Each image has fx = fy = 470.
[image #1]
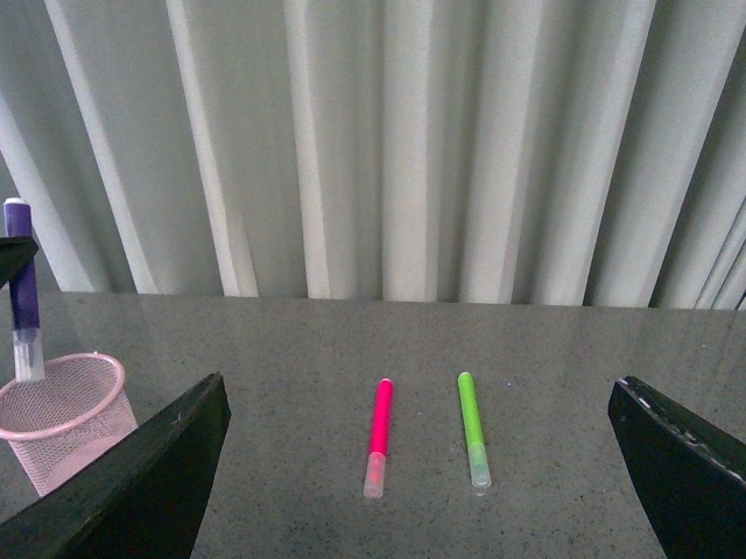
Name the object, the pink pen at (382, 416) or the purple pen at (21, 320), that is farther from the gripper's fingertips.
pink pen

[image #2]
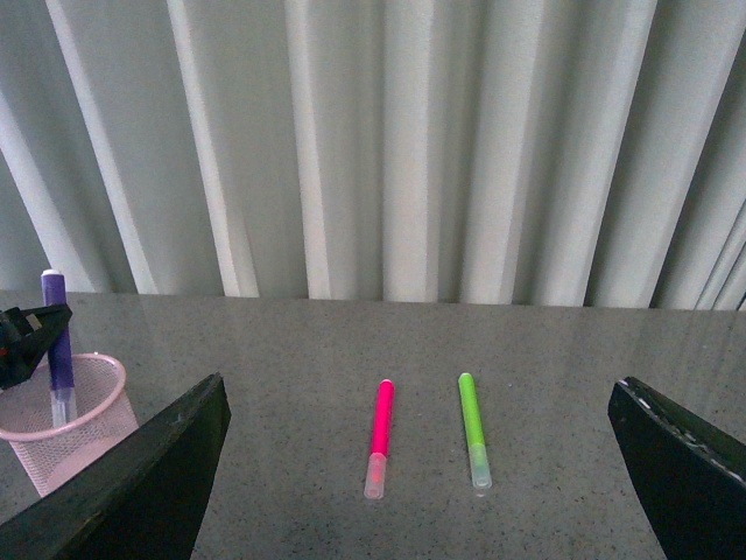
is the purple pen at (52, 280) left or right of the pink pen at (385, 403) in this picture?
left

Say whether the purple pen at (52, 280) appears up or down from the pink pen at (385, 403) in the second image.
up

